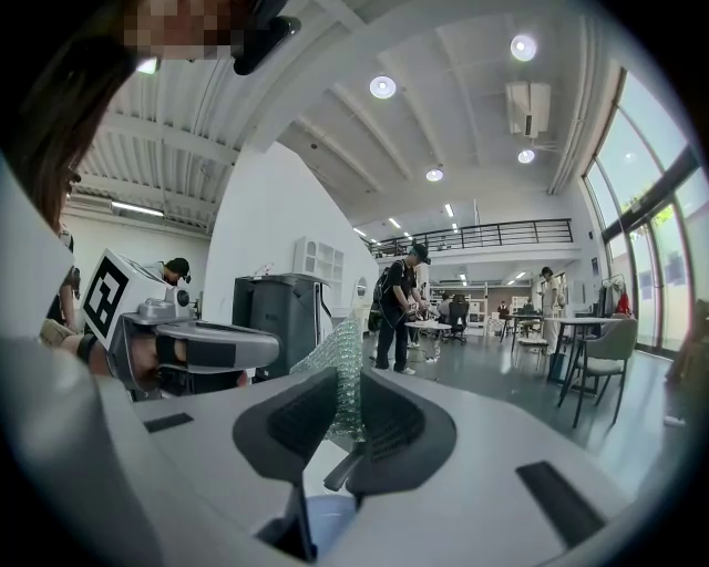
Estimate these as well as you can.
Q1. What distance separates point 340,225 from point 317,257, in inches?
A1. approximately 49.0 in

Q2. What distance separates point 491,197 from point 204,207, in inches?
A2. approximately 313.8 in

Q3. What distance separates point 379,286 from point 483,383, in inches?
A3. approximately 66.7 in

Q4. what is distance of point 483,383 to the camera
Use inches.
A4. approximately 56.3 in

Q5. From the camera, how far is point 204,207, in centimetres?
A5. approximately 234.5 cm

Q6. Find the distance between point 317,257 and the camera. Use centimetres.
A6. approximately 277.3 cm

